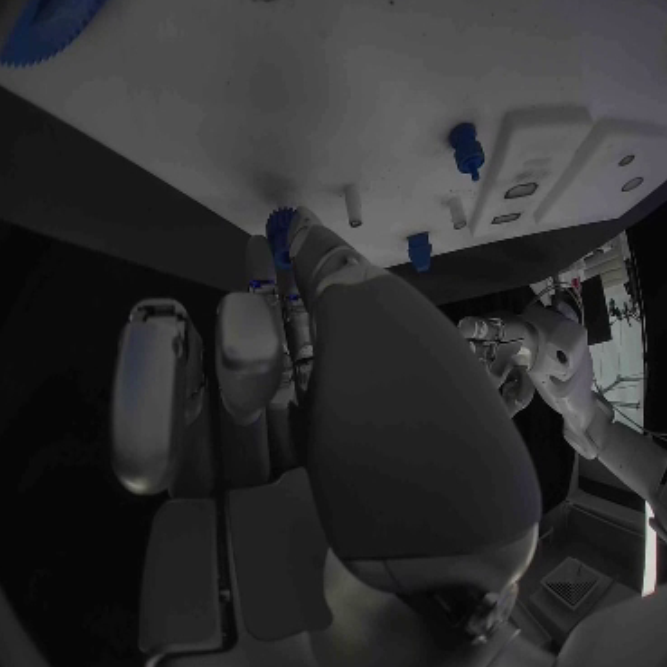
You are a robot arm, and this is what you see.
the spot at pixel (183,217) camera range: 13 centimeters
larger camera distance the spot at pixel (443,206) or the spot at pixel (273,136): The spot at pixel (443,206)
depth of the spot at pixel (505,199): 13 centimeters
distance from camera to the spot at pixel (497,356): 26 centimeters
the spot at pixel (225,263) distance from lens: 20 centimeters
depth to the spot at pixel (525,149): 9 centimeters
